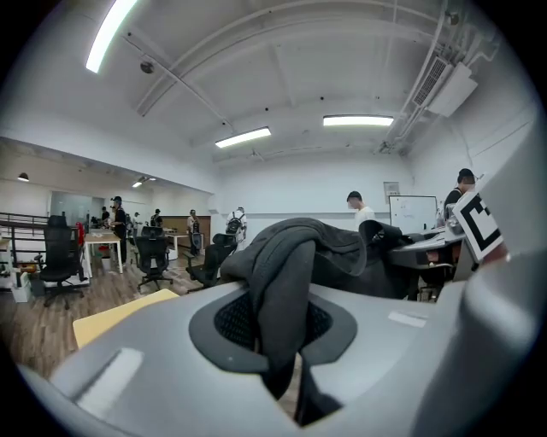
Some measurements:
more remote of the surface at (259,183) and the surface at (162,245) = the surface at (259,183)
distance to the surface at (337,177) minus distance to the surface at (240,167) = -0.90 m
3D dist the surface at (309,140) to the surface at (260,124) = 1.31 m
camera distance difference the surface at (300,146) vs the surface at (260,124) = 0.57 m
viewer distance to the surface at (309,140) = 2.97 m
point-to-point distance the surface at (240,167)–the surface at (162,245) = 3.18 m
